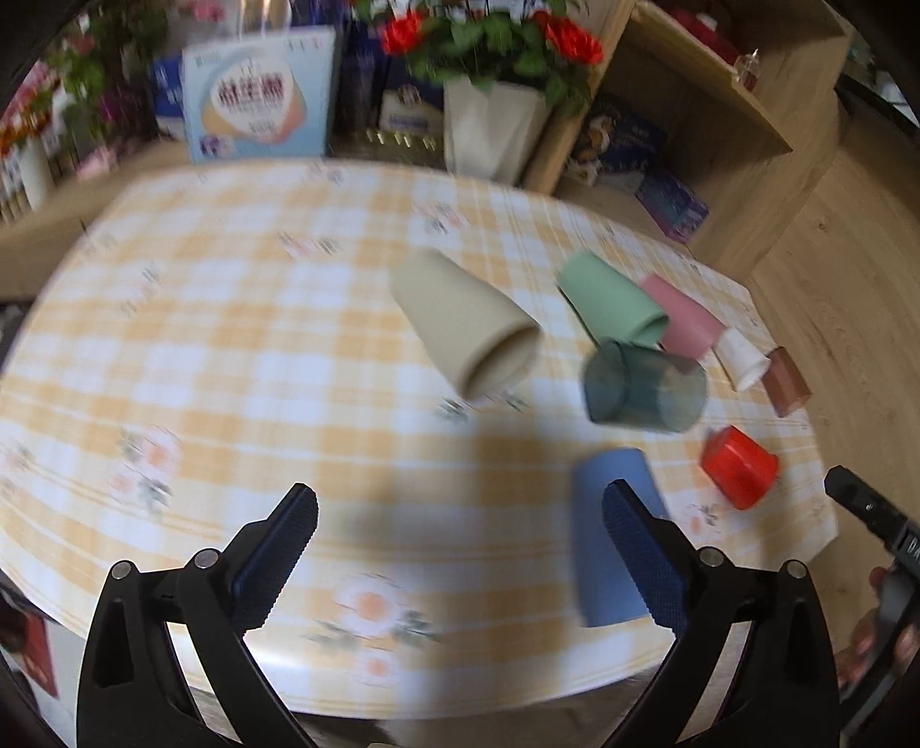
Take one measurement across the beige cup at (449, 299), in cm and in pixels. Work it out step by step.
Real size ≈ 12.4 cm
Edge pixels: (414, 255), (515, 381)
Size in pixels = √((515 - 414)² + (381 - 255)²) = 161 px
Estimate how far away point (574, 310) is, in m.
0.347
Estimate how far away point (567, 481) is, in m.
0.240
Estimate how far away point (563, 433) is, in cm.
26.2
